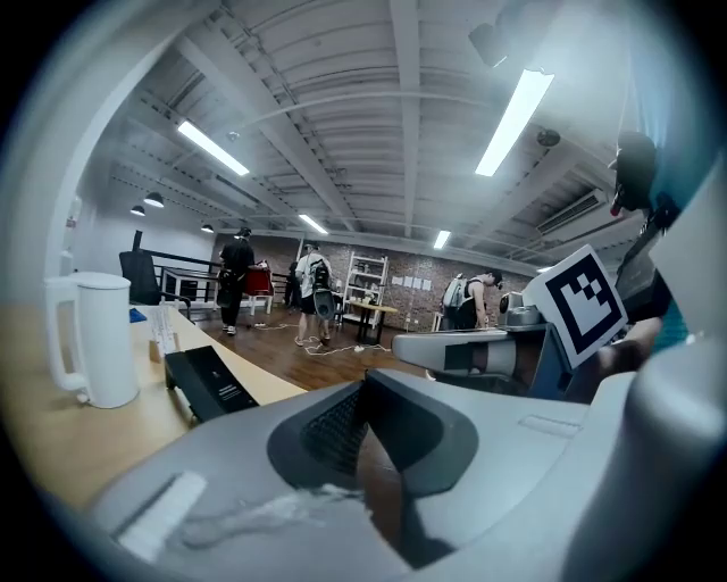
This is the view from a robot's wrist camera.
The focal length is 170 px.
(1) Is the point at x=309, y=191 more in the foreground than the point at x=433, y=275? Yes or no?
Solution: yes
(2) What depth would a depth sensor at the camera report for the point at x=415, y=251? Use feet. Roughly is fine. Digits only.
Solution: 16
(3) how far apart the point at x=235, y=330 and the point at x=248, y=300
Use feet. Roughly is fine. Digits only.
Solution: 6
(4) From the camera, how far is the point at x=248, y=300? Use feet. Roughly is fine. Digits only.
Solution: 13
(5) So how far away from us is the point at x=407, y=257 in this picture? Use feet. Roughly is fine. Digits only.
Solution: 16
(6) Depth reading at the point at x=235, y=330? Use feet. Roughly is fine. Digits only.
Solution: 8
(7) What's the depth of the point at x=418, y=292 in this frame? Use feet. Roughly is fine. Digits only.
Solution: 16
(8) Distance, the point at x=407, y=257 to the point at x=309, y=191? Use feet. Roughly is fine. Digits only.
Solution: 10
